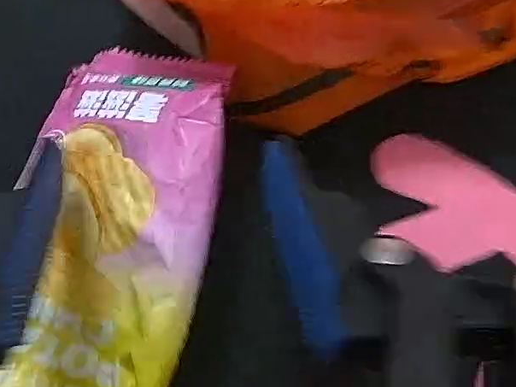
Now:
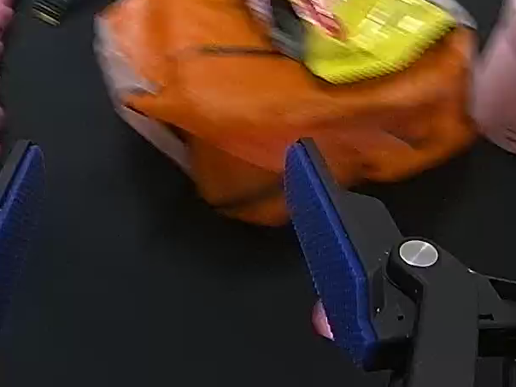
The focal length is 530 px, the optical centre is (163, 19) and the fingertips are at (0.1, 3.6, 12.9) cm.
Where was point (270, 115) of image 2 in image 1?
out of view
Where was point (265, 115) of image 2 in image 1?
out of view
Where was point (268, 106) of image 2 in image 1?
out of view
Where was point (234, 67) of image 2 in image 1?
out of view
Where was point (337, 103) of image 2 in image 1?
out of view
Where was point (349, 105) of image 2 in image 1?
out of view
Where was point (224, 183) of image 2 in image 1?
[240, 76]
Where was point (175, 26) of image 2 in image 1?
out of view
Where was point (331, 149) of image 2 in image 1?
[379, 37]
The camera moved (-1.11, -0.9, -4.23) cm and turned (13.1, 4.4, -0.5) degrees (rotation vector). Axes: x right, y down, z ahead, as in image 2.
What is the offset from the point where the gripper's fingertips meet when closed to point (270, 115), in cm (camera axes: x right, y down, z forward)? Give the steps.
Same point in image 1: out of view, so can't triangulate
Estimated depth ~ 16.4 cm
Right of the camera ~ 3.4 cm
Down from the camera ~ 3.1 cm
Offset = (right, down, depth) - fingertips = (3.4, 3.1, 16.4) - (0.1, 3.6, 12.9) = (3.3, -0.5, 3.5) cm
Between the fingers? no
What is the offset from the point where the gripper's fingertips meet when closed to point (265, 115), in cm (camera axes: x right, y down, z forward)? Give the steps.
Same point in image 1: out of view, so can't triangulate
Estimated depth ~ 16.4 cm
Right of the camera = (x - centre x) * depth / focal length = (265 - 163) * 16.4 / 530 = 3.2 cm
Down from the camera = (y - centre y) * depth / focal length = (115 - 19) * 16.4 / 530 = 3.0 cm
Offset = (right, down, depth) - fingertips = (3.2, 3.0, 16.4) - (0.1, 3.6, 12.9) = (3.1, -0.6, 3.5) cm
Between the fingers? no
